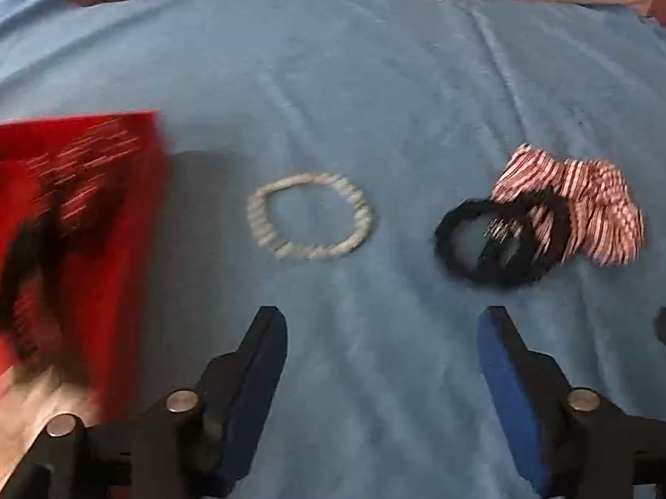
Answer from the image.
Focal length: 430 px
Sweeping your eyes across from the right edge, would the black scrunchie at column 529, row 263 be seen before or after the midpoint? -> before
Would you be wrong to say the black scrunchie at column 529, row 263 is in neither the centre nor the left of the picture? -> no
